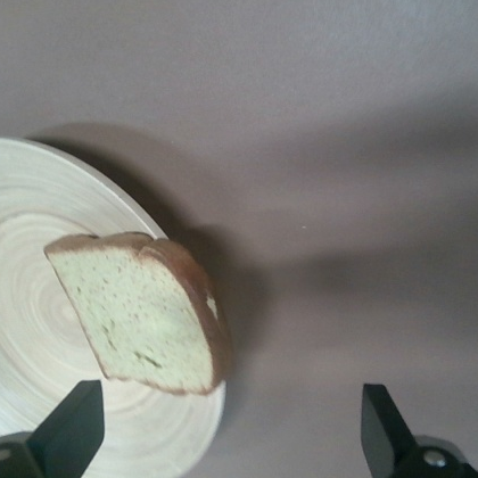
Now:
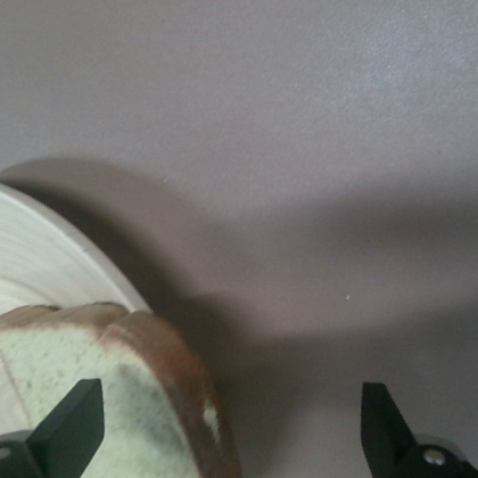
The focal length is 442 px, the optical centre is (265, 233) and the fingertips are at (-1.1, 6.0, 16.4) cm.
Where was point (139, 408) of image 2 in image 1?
[165, 299]
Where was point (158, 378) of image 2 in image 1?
[178, 279]
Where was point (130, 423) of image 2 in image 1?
[158, 310]
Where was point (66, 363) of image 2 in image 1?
[110, 273]
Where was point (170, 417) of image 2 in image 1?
[186, 303]
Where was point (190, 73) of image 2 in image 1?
[190, 56]
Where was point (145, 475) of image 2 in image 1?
[169, 343]
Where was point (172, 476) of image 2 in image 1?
[187, 341]
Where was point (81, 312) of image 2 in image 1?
[119, 239]
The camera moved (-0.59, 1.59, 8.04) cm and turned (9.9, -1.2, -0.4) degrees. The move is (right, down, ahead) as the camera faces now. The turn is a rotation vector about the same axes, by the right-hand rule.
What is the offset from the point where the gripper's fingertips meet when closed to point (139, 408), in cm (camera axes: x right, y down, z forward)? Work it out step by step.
Same point in image 1: (165, 299)
Lens distortion: small
Without the rotation = (165, 299) rotated by (-9.9, 1.2, 0.4) degrees = (170, 379)
Disparity in x = 170 - 139 = 31 px
Pixels from centre = 170 - 265 = -95 px
Depth = (focal length · move right - pixels from centre · move ahead) / disparity = (442 · (-0.59) - (-95) · 8.04) / 31 = (-260.78 - (-763.8)) / 31 = 503.02 / 31 = 16.2 cm
Right of the camera = (x - centre x) · depth / focal length = (139 - 265) · 16.2 / 442 = -4.6 cm
Down from the camera = (y - centre y) · depth / focal length = (408 - 233) · 16.2 / 442 = 6.4 cm
Offset = (right, down, depth) - fingertips = (-4.6, 6.4, 16.2) - (-1.1, 6.0, 16.4) = (-3.5, 0.4, -0.2) cm
Between the fingers? maybe
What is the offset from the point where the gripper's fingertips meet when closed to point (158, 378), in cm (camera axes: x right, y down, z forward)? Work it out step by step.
Same point in image 1: (178, 279)
Lens distortion: small
Without the rotation = (178, 279) rotated by (-9.9, 1.2, 0.4) degrees = (184, 357)
Disparity in x = 184 - 158 = 26 px
Pixels from centre = 184 - 265 = -81 px
Depth = (focal length · move right - pixels from centre · move ahead) / disparity = (442 · (-0.59) - (-81) · 8.04) / 26 = (-260.78 - (-651.24)) / 26 = 390.46 / 26 = 15.0 cm
Right of the camera = (x - centre x) · depth / focal length = (158 - 265) · 15.0 / 442 = -3.6 cm
Down from the camera = (y - centre y) · depth / focal length = (378 - 233) · 15.0 / 442 = 4.9 cm
Offset = (right, down, depth) - fingertips = (-3.6, 4.9, 15.0) - (-1.1, 6.0, 16.4) = (-2.5, -1.1, -1.4) cm
Between the fingers? maybe
